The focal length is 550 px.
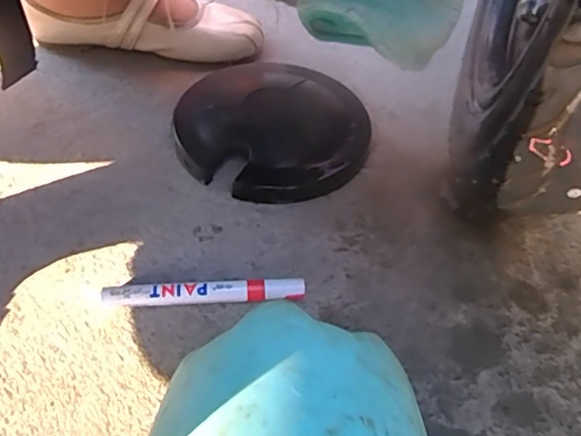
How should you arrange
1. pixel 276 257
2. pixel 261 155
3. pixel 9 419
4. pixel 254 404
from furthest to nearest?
1. pixel 261 155
2. pixel 276 257
3. pixel 9 419
4. pixel 254 404

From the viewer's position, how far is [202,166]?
47.6cm

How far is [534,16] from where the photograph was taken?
1.107 feet

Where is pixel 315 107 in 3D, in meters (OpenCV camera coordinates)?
(0.024, -0.104, 0.515)

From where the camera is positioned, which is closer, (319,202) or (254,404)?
(254,404)

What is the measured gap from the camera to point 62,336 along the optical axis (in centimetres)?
37.7

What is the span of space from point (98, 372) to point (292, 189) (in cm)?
21.0

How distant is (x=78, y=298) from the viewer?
0.397 metres

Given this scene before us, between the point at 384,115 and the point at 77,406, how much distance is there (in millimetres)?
375

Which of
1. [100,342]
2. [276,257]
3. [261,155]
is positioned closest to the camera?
[100,342]

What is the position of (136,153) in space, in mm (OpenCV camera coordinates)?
(-140, -58, 500)

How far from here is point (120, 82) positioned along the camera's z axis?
57.2 centimetres

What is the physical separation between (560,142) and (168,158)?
337 millimetres

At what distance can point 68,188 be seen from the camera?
465 millimetres

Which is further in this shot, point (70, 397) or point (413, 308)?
point (413, 308)

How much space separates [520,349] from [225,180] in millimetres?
268

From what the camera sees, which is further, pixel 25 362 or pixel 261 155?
pixel 261 155

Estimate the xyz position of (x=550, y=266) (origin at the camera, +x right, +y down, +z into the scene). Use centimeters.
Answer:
(20.6, 3.8, 43.6)

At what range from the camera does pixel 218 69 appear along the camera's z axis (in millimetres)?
586

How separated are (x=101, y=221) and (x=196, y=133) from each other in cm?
11.3

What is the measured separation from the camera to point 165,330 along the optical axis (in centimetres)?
38.2

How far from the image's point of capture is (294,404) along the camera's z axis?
0.199 meters

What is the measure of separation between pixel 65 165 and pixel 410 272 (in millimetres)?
312
